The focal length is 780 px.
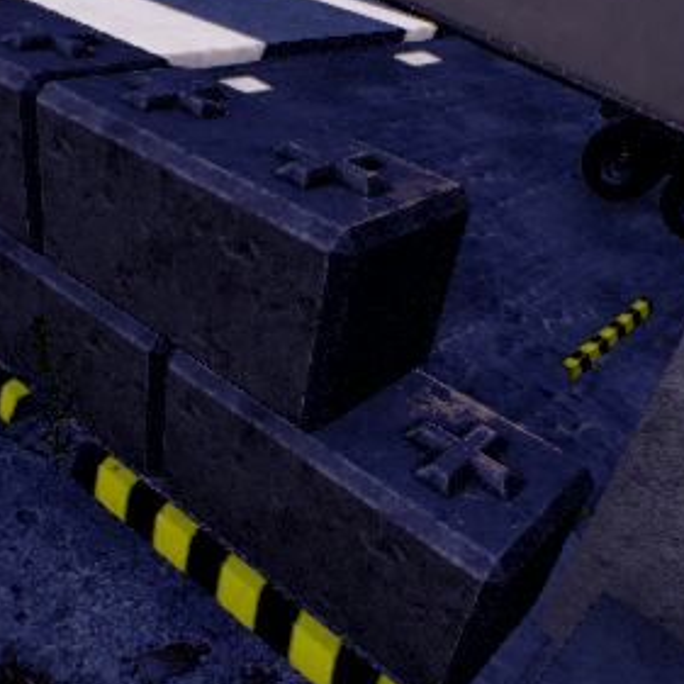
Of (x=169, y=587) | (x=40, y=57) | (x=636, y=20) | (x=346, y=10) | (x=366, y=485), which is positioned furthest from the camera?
(x=346, y=10)

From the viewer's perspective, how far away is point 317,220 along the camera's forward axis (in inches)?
119

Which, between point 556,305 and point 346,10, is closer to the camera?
point 556,305

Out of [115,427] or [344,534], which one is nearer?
[344,534]

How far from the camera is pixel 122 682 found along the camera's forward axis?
10.7ft

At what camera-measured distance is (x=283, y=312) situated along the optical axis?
3.22 m

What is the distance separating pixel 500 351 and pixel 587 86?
544 cm

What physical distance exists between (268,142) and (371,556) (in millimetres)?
1928

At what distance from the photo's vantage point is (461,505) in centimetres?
326

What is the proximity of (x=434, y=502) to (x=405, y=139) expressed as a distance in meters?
9.41

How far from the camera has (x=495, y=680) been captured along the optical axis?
3687 millimetres

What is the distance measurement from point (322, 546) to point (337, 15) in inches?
539

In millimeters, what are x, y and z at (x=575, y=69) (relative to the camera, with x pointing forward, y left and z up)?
(11312, -3275, 3789)

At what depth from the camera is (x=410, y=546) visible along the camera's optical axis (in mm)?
3214

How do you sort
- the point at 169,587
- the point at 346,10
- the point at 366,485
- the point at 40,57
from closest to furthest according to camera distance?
the point at 366,485 < the point at 169,587 < the point at 40,57 < the point at 346,10

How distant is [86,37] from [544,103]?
12228mm

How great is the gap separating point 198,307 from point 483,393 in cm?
404

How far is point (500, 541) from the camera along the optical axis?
312 cm

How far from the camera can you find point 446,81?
14.9 m

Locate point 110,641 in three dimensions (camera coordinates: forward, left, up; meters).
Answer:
(3.41, 1.04, -1.36)

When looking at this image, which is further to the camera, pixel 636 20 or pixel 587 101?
pixel 587 101

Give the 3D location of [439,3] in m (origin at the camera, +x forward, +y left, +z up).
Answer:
(12.27, -1.47, 5.10)

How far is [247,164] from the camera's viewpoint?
3.36 m
